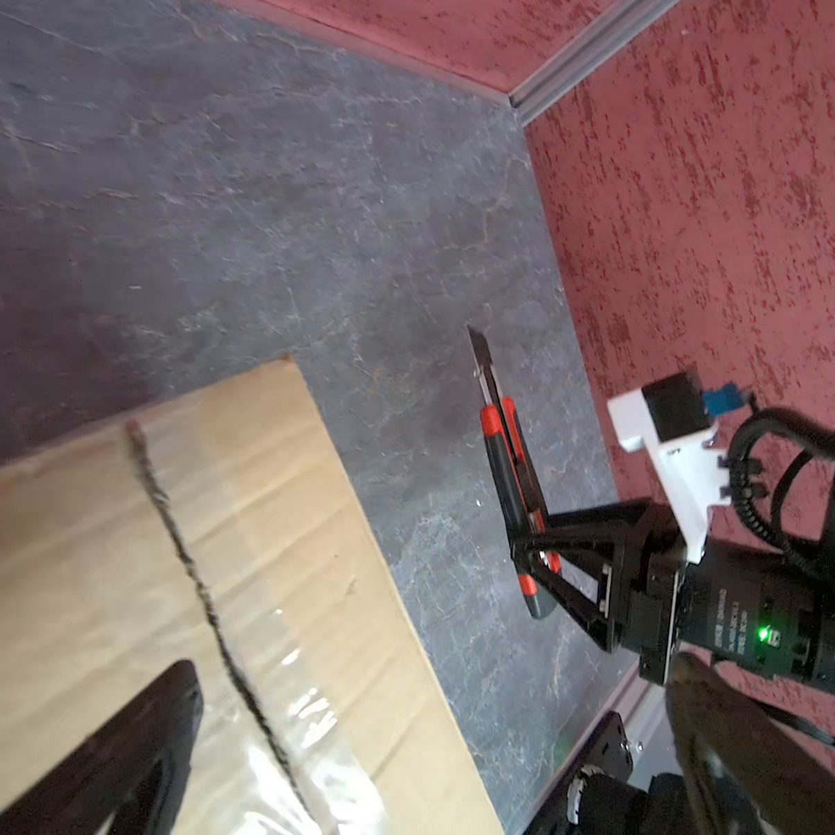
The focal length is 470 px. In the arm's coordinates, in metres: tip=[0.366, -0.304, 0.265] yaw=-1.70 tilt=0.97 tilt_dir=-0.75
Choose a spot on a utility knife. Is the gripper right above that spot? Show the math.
Utility knife: at (509, 463)
Going straight down, the gripper lands at: (261, 636)
Gap right in the picture ~ 0.170 m
Gap up in the picture ~ 0.076 m
Picture right, in the arm's axes = (cos(yaw), sin(yaw)) = (cos(-1.70), sin(-1.70)) = (-0.129, -0.992)
Picture up, in the arm's axes = (-sin(yaw), cos(yaw)) = (0.992, -0.129)
Move = gap right * picture right + gap up * picture up = 0.170 * (-0.129, -0.992) + 0.076 * (0.992, -0.129) = (0.053, -0.178) m
Target = tip + move = (0.366, -0.304) + (0.053, -0.178) = (0.419, -0.482) m
Distance to move = sqrt(0.053**2 + (-0.178)**2) = 0.186 m
Lined up (within 0.02 m)? 0.186 >= 0.02, so no
